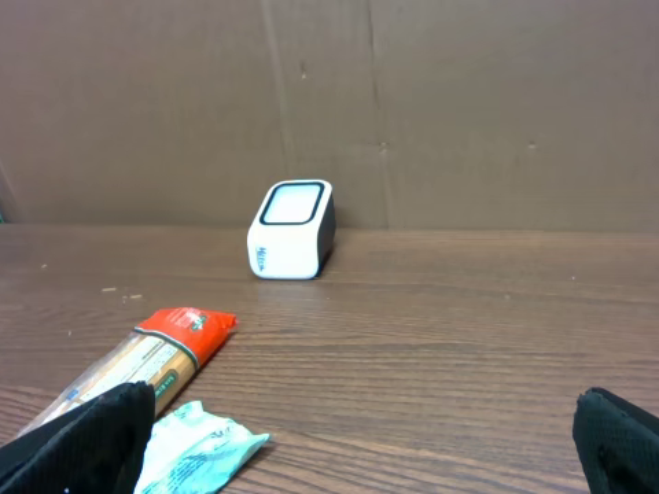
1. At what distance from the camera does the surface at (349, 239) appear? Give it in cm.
64.9
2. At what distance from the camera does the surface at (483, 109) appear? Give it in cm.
54.9
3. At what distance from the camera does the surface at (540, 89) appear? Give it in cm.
51.6
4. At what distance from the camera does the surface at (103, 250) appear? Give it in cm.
73.2
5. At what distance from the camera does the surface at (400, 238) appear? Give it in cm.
63.1
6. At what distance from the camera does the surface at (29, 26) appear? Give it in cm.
74.0
